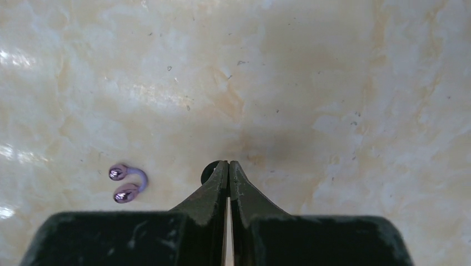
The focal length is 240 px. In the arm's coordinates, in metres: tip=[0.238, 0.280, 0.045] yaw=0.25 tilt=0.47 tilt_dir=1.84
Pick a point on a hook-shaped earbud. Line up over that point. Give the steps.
Hook-shaped earbud: at (126, 192)
Spot straight below the gripper: (230, 147)
Offset right in the image ~ -0.078 m
Offset up in the image ~ -0.034 m
Image right, in the arm's axes = (cos(yaw), sin(yaw)) = (cos(0.25), sin(0.25)) = (0.969, 0.247)
Image up, in the arm's axes = (-sin(yaw), cos(yaw)) = (-0.247, 0.969)
Move = offset right * image right + offset up * image up = -0.078 * (0.969, 0.247) + (-0.034) * (-0.247, 0.969) = (-0.067, -0.052) m
Goal = tip + move = (0.238, 0.280) + (-0.067, -0.052) = (0.171, 0.228) m
Length of the move = sqrt((-0.067)**2 + (-0.052)**2) = 0.085 m
Lined up before the move (within 0.02 m)? 0.085 >= 0.02, so no
